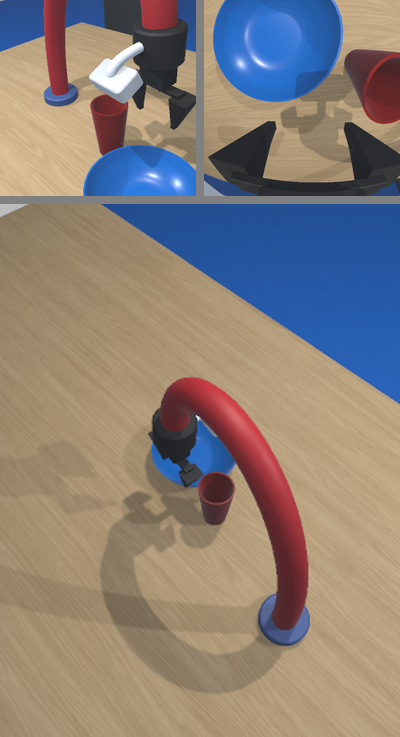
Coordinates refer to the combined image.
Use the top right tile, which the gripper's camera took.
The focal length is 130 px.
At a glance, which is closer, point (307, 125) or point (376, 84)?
point (376, 84)

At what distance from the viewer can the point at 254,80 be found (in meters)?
0.190

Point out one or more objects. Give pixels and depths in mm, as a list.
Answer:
- bowl (277, 45): 182 mm
- cup (386, 83): 137 mm

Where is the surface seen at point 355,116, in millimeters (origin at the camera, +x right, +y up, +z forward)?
(105, -36, 232)

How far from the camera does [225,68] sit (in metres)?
0.167

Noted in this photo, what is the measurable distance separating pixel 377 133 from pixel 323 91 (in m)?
0.175

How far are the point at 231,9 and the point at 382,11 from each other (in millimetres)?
233

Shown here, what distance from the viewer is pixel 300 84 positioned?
0.180 meters

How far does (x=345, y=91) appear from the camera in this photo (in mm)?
211

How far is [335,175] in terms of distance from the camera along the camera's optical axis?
345 mm

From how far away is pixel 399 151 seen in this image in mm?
279

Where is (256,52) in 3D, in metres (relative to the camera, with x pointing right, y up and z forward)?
(-0.076, 0.075, 0.189)

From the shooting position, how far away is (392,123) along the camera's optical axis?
0.234 m

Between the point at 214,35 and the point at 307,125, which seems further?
the point at 307,125

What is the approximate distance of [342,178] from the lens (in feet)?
1.167

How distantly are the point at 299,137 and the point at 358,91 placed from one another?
20.0cm

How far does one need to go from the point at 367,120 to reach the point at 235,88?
27.8 cm
